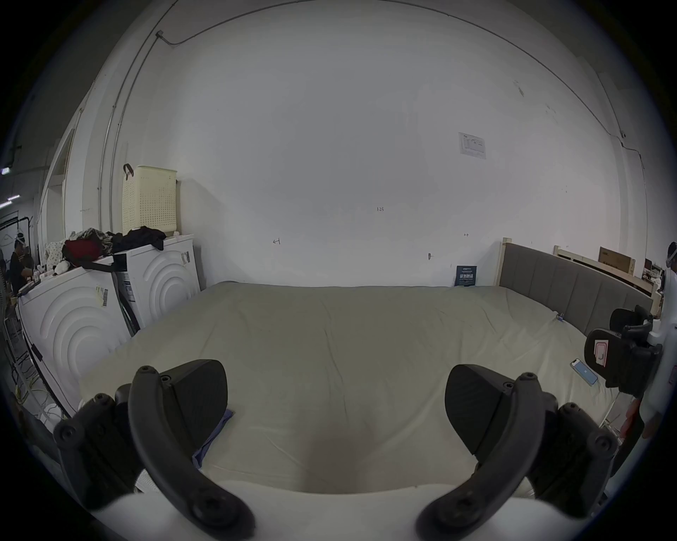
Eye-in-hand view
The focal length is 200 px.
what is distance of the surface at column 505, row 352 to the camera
0.488 meters
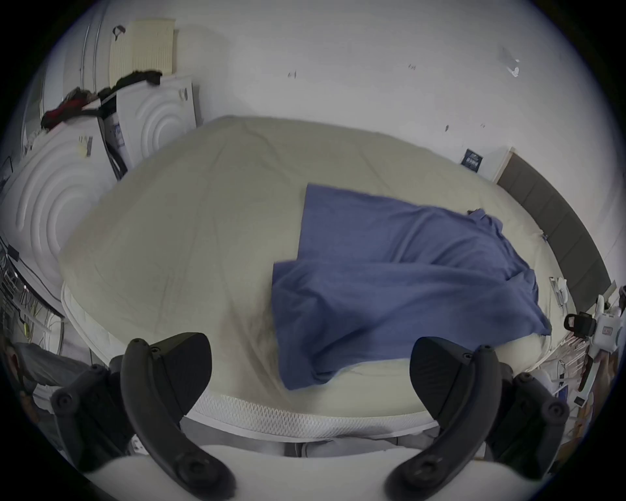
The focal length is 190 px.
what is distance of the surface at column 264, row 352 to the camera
0.174 meters
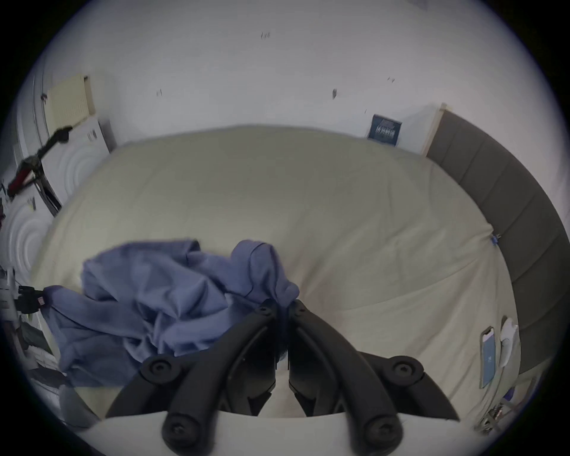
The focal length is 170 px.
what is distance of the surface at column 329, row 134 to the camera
0.655 meters
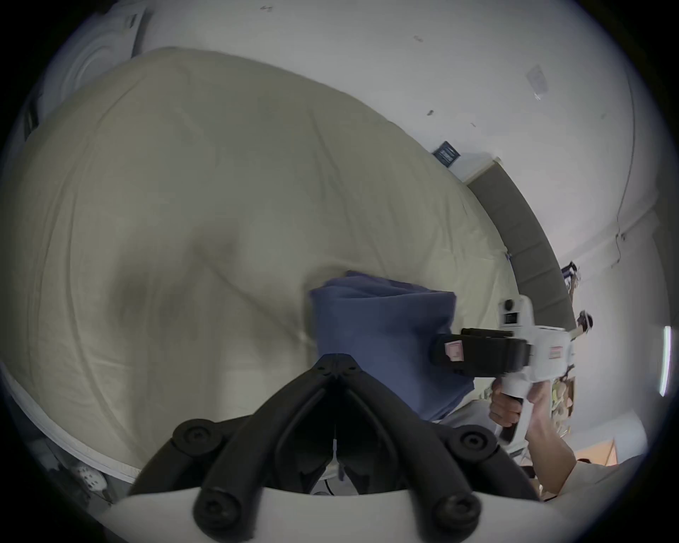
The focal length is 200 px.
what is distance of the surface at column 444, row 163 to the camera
1.088 meters
